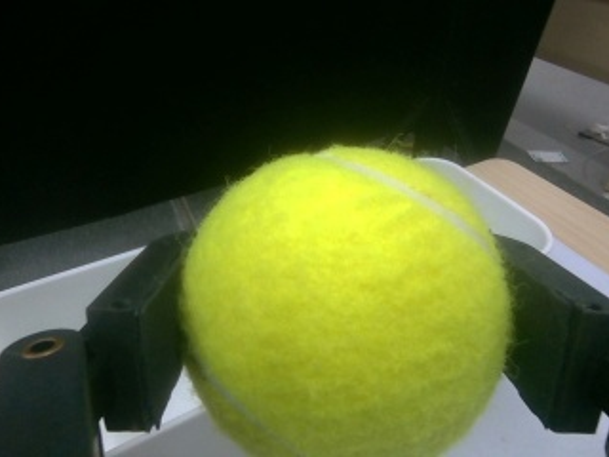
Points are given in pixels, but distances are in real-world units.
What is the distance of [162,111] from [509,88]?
1016mm

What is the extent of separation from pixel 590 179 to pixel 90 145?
177.1 centimetres

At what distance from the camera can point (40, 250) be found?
1.23 meters

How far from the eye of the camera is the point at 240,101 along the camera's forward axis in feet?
3.63

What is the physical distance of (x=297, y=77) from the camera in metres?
1.14

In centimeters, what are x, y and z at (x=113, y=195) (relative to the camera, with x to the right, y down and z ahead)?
(-52.0, -9.0, 111.3)

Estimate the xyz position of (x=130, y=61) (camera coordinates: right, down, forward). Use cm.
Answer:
(-39.4, -37.7, 92.6)

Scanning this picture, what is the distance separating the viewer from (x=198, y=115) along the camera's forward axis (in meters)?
1.08

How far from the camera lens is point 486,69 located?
1268 mm

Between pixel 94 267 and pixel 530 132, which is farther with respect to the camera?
pixel 530 132

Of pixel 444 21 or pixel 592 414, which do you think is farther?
pixel 444 21

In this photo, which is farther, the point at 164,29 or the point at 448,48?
the point at 448,48

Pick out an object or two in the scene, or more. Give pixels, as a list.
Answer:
- yellow tennis ball (343, 305)

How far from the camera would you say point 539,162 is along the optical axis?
1737 mm

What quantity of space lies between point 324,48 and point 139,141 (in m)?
0.55

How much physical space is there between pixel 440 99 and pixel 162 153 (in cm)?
93.2

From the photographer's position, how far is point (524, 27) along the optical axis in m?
1.15

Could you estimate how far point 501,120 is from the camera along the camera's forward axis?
133.9 centimetres
